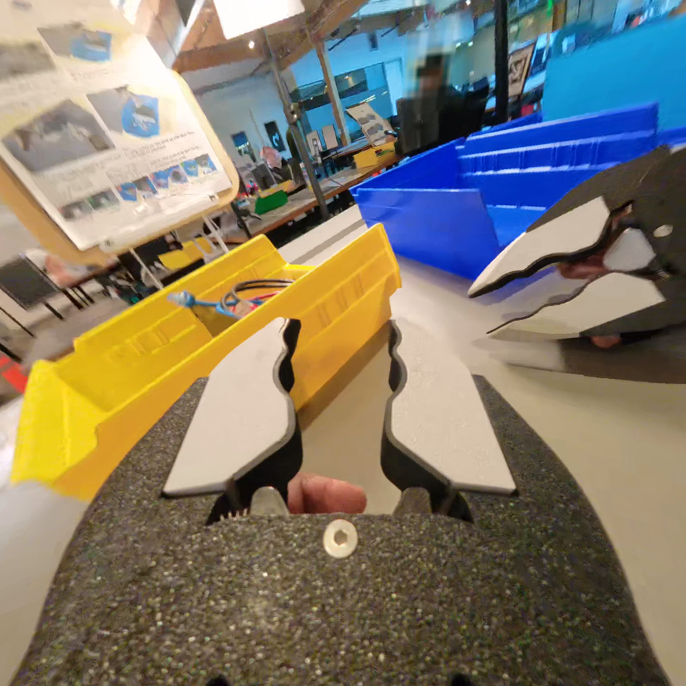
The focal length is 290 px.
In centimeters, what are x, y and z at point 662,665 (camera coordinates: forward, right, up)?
(9.8, 10.9, -11.0)

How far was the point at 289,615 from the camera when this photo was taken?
0.04m

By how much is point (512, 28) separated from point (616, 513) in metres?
6.92

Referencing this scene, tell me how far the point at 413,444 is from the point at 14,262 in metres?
3.05

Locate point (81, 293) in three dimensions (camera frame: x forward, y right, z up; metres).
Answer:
(4.276, -3.888, 0.730)

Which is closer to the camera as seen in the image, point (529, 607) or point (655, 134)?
point (529, 607)

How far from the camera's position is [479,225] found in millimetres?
264

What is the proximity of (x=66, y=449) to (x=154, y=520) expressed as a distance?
0.626ft

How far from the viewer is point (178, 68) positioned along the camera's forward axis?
497.0cm

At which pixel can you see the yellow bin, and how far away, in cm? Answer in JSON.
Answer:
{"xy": [334, 304], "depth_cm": 24.5}

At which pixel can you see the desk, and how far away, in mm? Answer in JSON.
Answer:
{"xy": [636, 457], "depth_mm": 147}

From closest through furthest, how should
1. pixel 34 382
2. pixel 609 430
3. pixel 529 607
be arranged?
pixel 529 607
pixel 609 430
pixel 34 382

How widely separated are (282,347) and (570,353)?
0.702ft

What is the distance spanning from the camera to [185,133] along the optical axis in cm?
51.8

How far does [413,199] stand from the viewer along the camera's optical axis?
1.077ft

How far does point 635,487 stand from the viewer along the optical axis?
0.14 m

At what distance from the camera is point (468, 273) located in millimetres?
324

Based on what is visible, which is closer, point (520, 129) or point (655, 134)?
point (655, 134)

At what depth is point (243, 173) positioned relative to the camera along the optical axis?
12.852 ft
